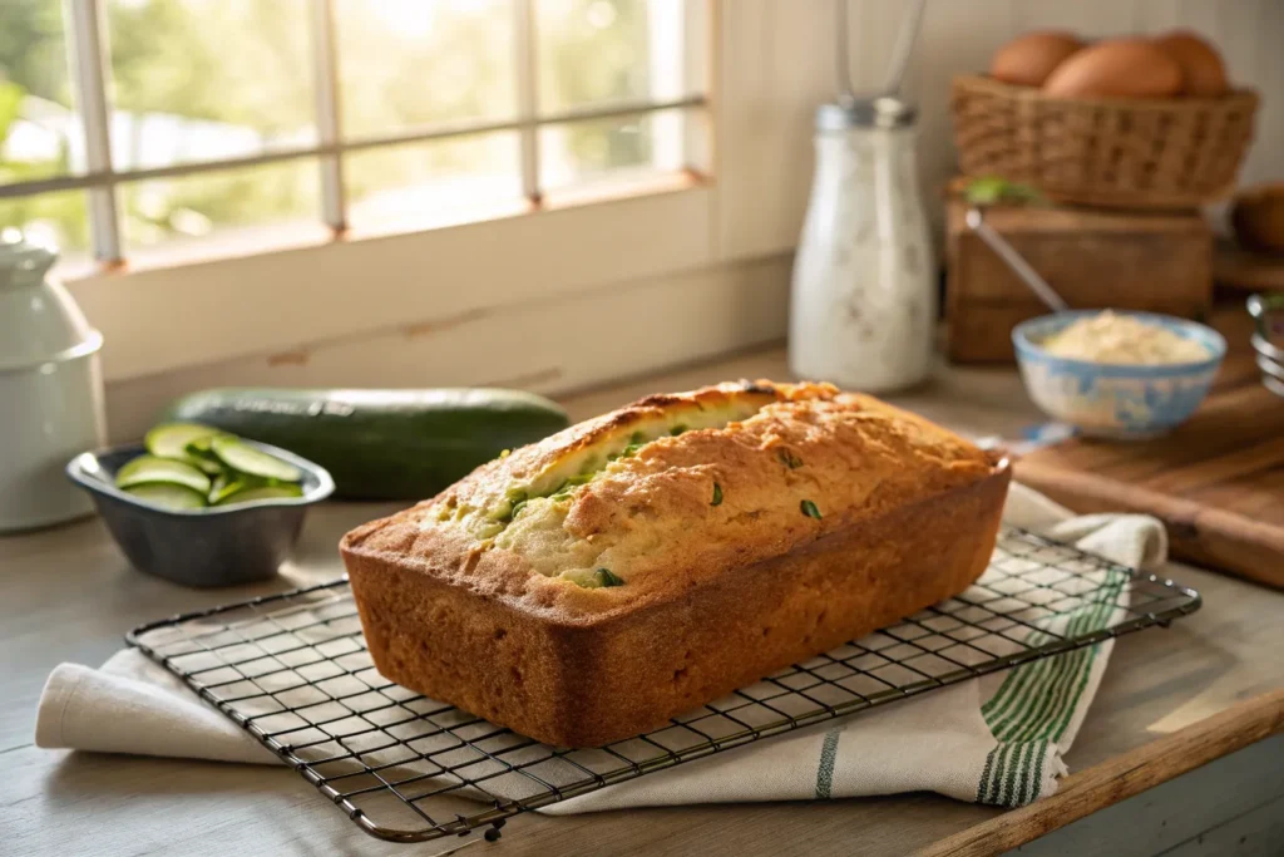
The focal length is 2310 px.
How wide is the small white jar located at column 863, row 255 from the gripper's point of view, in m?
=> 0.071 m
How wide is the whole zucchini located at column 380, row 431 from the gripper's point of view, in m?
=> 0.048 m
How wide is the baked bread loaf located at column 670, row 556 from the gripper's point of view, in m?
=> 0.115 m
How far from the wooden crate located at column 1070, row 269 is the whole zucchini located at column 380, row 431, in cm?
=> 40.9 cm
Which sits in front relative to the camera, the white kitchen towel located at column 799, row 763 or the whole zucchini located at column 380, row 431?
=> The white kitchen towel
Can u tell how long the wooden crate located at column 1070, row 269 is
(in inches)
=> 5.7 in
